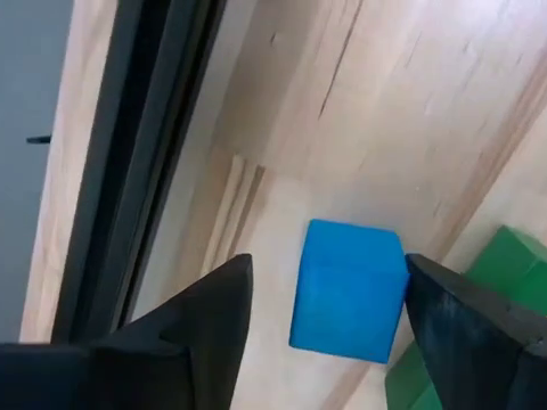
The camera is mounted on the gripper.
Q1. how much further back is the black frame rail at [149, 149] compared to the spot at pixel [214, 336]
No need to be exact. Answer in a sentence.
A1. The black frame rail at [149, 149] is farther by 2 inches.

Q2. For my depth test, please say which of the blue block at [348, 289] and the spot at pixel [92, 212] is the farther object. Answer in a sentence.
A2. The farther one is the spot at pixel [92, 212].

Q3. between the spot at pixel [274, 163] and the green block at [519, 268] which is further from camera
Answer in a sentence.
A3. That's the spot at pixel [274, 163].

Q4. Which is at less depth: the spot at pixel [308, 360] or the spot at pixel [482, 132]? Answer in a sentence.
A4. The spot at pixel [482, 132] sits closer.

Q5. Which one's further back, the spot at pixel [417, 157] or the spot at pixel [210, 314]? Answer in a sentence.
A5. The spot at pixel [417, 157] is further.

